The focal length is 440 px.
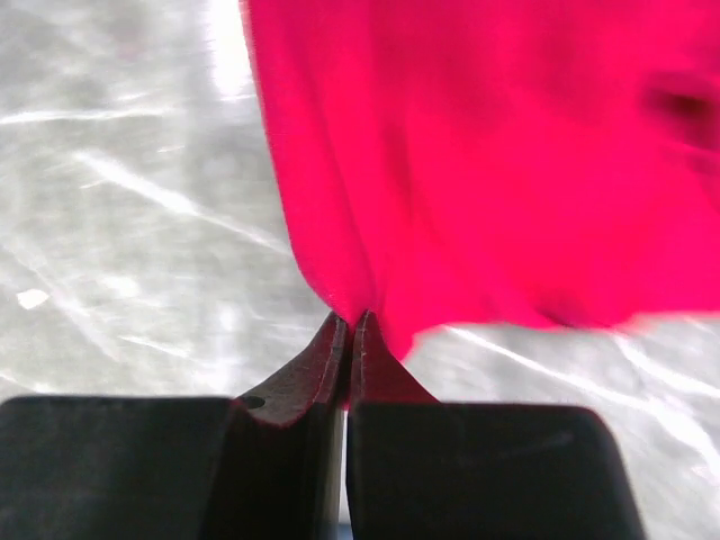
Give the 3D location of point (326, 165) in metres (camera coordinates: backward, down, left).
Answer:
(-0.197, -0.045, 0.019)

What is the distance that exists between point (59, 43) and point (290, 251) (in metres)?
0.141

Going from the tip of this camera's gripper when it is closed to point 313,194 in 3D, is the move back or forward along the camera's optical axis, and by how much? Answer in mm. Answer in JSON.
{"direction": "forward", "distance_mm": 48}

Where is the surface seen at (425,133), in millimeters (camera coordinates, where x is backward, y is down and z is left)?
(-202, -61, -26)

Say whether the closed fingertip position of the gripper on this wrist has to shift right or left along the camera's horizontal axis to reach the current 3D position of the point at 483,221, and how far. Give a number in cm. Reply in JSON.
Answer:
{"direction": "right", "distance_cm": 6.0}

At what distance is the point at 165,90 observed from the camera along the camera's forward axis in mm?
205

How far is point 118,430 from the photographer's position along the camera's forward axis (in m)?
0.032

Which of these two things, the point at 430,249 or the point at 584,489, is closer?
the point at 584,489

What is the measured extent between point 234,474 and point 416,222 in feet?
0.604

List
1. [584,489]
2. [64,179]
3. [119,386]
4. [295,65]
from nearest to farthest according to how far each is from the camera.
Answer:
[584,489] → [295,65] → [64,179] → [119,386]

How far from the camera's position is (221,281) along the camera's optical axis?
8.86 inches

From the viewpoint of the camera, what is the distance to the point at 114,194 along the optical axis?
0.215 metres

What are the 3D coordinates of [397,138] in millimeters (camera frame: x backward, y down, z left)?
(-203, -59, -13)

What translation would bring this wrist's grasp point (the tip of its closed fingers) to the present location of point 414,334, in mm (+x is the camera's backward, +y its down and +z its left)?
(-81, 16, -29)

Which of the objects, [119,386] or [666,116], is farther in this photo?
[119,386]

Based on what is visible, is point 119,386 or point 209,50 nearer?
point 209,50

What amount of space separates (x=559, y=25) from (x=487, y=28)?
3.1cm

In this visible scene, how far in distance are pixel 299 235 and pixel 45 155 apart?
12.9 centimetres

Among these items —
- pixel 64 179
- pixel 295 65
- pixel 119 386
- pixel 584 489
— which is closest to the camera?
pixel 584 489

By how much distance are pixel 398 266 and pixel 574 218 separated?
0.087 meters

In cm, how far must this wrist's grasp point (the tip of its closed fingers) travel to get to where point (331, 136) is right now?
9.0

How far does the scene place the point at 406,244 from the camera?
0.214m

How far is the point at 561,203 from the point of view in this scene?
20.9cm

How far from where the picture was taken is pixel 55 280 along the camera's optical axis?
0.734ft

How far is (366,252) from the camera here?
8.01 inches

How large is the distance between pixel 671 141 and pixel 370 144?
0.139 metres

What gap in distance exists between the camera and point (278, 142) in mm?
202
